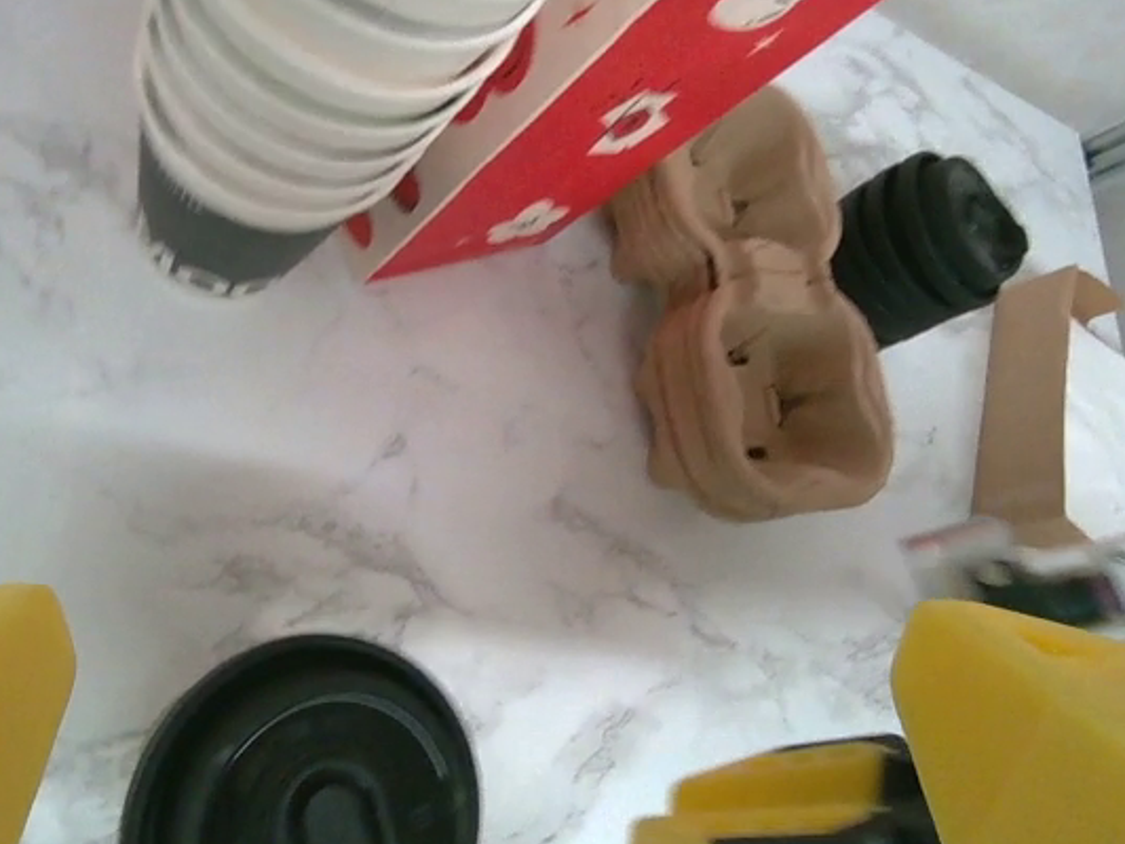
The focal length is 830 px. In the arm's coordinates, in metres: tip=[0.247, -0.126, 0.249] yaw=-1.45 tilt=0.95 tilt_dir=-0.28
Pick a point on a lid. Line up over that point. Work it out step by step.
Lid: at (300, 779)
Spot straight below the gripper: (163, 648)
Error right in the image ≈ 0.016 m
Error up in the image ≈ -0.029 m
Image right, in the arm's axes = (cos(yaw), sin(yaw)) = (cos(-1.45), sin(-1.45)) = (0.121, -0.993)
Image up, in the arm's axes = (-sin(yaw), cos(yaw)) = (0.993, 0.121)
Move = error right · image right + error up · image up = 0.016 · (0.121, -0.993) + (-0.029) · (0.993, 0.121) = (-0.027, -0.019) m
Target = tip + move = (0.247, -0.126) + (-0.027, -0.019) = (0.220, -0.145) m
Distance to move = √((-0.027)² + (-0.019)²) = 0.033 m
Lined up already (within 0.02 m)? 0.033 ≥ 0.02, so no
